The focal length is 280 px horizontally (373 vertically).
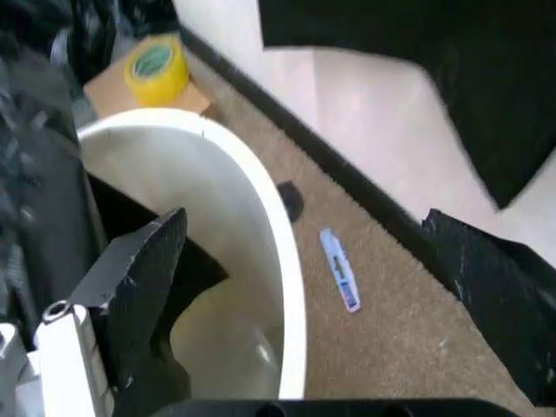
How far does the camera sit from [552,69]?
154 millimetres

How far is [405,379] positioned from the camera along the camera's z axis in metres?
0.35

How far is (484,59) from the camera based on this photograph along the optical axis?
7.45 inches

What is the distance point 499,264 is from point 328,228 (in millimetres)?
383

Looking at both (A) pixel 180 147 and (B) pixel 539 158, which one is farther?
(A) pixel 180 147

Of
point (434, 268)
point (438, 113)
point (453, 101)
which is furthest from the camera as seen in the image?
point (434, 268)

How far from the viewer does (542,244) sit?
265 mm

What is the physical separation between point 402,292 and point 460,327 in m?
0.08

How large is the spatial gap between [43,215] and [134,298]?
82 mm

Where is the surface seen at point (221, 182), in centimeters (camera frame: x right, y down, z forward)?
(-4.1, -1.5, 22.7)

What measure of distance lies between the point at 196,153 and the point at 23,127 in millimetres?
107

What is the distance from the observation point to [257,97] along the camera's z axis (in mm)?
590

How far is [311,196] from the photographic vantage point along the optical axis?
1.636 ft

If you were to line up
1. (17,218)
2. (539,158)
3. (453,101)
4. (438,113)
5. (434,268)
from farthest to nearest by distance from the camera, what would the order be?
(434,268) → (438,113) → (453,101) → (539,158) → (17,218)

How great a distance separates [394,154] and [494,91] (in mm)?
176

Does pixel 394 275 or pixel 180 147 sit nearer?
pixel 180 147

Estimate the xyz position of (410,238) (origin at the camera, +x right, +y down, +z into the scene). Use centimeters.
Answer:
(20.3, 3.4, 41.3)

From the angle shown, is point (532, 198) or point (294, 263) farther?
point (532, 198)

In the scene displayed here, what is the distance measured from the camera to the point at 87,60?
2.296 feet

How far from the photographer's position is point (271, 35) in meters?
0.33

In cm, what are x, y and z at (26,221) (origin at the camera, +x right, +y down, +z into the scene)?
(-11.1, 0.4, 12.6)

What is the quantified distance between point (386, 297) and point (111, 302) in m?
0.40

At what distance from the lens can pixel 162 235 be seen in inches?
3.93
